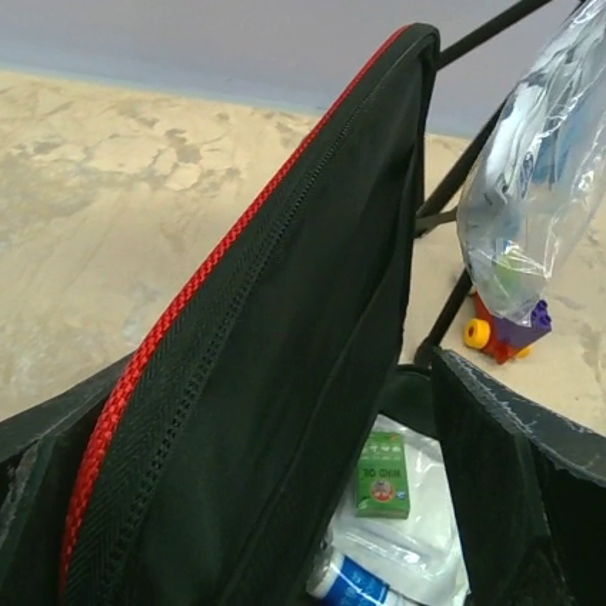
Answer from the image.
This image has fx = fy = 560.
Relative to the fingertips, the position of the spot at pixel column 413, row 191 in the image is higher.
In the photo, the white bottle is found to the right of the gripper.
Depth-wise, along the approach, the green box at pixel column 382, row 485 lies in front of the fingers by 5.6 cm.
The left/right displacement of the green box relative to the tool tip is 4.5 cm right.
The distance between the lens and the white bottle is 33.3 cm.
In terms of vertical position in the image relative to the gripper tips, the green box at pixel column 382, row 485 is further down.
